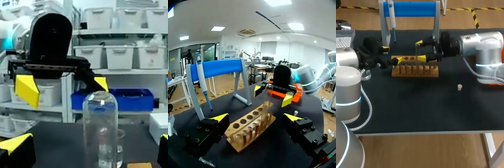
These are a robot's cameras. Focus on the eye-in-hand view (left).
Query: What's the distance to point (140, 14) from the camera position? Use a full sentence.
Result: Point (140, 14) sits 1.697 metres from the camera.
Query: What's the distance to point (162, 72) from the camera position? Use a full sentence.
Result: Point (162, 72) sits 1.634 metres from the camera.
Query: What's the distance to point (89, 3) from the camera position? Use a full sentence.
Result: Point (89, 3) sits 2.294 metres from the camera.
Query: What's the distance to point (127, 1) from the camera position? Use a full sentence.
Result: Point (127, 1) sits 2.178 metres from the camera.
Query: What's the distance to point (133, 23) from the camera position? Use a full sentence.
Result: Point (133, 23) sits 1.728 metres from the camera.
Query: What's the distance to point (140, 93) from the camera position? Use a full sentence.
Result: Point (140, 93) sits 2.040 metres from the camera.
